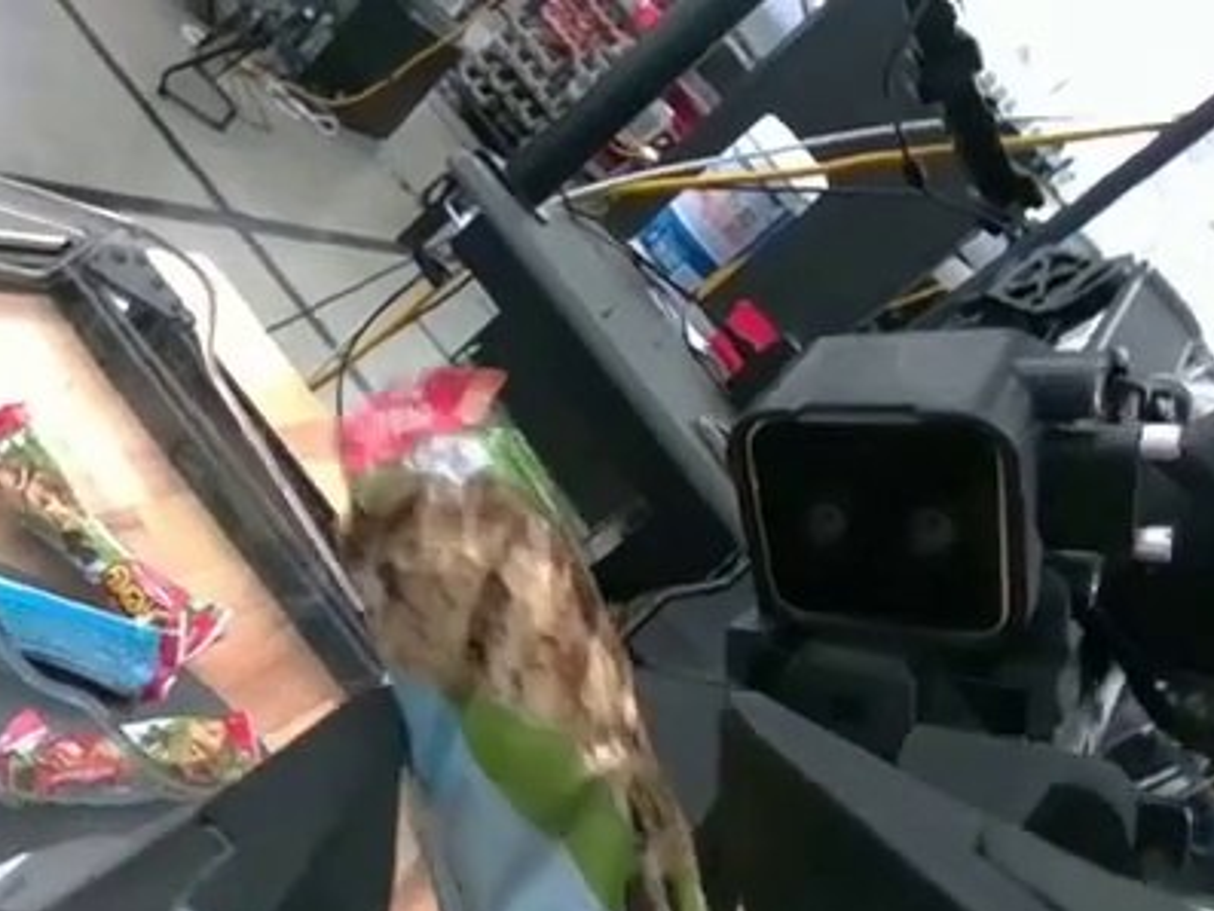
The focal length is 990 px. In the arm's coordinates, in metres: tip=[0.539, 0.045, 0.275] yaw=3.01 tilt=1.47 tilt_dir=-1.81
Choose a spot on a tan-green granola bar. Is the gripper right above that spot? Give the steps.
Tan-green granola bar: pixel (509, 661)
Spot straight below the gripper: (562, 731)
Offset right in the picture ≈ -0.013 m
Offset up in the picture ≈ -0.005 m, after correcting for the viewing angle (in raw pixels, the point is above the landing spot)
Picture right, in the arm's axes = (cos(yaw), sin(yaw)) = (cos(3.01), sin(3.01)) = (-0.991, 0.131)
Picture up, in the arm's axes = (-sin(yaw), cos(yaw)) = (-0.131, -0.991)
Move = offset right × picture right + offset up × picture up = -0.013 × (-0.991, 0.131) + (-0.005) × (-0.131, -0.991) = (0.014, 0.003) m
Goal = tip + move = (0.539, 0.045) + (0.014, 0.003) = (0.553, 0.048) m
Distance to move = √(0.014² + 0.003²) = 0.014 m
Lined up (within 0.02 m)? 0.014 < 0.02, so yes
